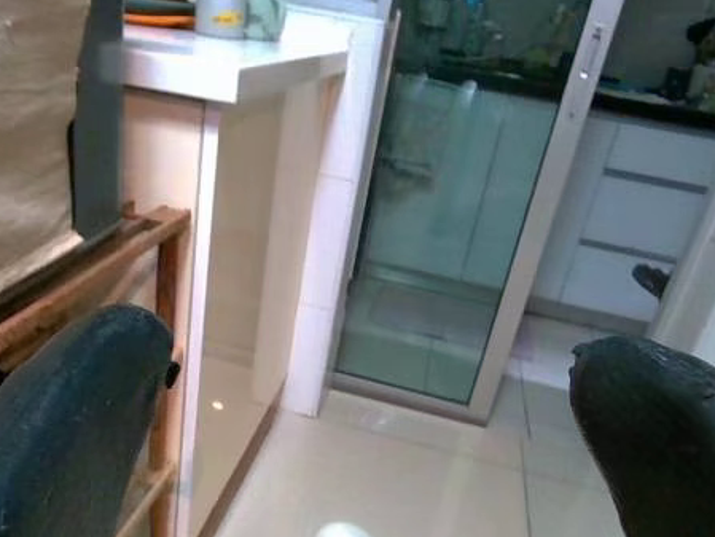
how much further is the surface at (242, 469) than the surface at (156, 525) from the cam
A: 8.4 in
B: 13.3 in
B
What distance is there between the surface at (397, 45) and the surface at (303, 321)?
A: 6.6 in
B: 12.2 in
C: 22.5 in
C
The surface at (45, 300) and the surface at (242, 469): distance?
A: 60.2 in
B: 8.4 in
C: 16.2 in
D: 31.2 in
D
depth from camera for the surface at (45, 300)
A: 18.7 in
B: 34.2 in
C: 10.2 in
A
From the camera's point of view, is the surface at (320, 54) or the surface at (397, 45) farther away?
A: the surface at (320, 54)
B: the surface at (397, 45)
B
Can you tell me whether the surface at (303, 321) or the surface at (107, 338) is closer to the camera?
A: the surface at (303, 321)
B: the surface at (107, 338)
B
